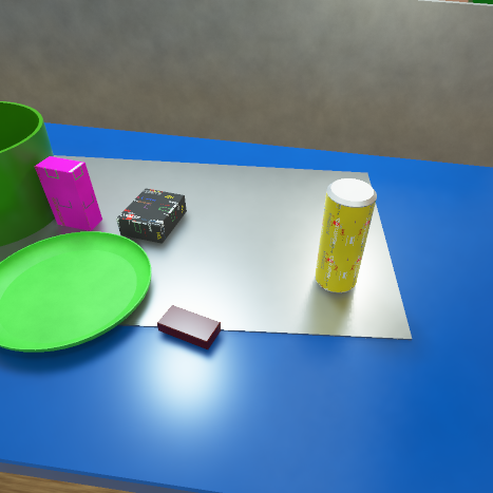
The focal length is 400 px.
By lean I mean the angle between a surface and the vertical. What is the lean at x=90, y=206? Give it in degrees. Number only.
0
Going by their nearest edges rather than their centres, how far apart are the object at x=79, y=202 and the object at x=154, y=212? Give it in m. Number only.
0.043
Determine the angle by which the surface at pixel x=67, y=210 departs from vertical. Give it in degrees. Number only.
0
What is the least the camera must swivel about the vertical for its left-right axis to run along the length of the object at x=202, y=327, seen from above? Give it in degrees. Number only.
26
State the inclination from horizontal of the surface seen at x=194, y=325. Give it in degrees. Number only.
0
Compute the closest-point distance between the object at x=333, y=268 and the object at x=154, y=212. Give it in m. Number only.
0.212
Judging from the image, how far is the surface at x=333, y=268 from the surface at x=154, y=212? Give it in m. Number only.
0.260
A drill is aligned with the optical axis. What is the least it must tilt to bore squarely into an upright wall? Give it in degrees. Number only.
40
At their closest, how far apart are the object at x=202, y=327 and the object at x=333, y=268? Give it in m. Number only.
0.133
